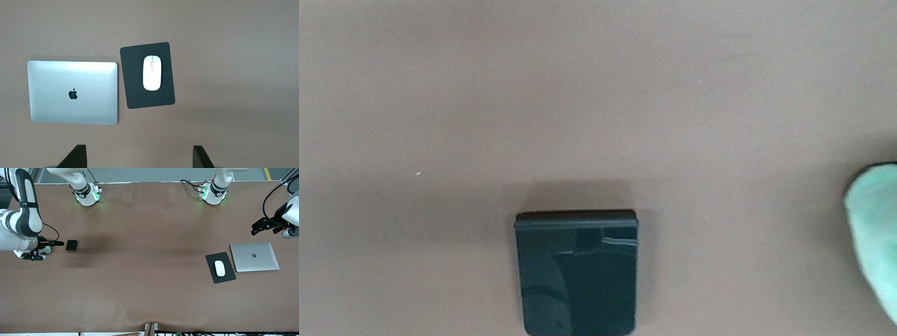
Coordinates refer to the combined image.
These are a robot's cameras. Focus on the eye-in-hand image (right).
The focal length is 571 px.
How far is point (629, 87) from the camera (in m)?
0.297
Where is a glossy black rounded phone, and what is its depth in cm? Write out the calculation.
Location: (579, 273)
Edge pixels: (518, 273), (636, 273)
Apparent size = 636 - 518 = 118 px
Actual size ≈ 6.9 cm
Distance = focal length * actual size / apparent size = 571 * 6.9 / 118 = 33.4 cm
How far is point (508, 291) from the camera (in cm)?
36.8
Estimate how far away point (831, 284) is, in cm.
34.1
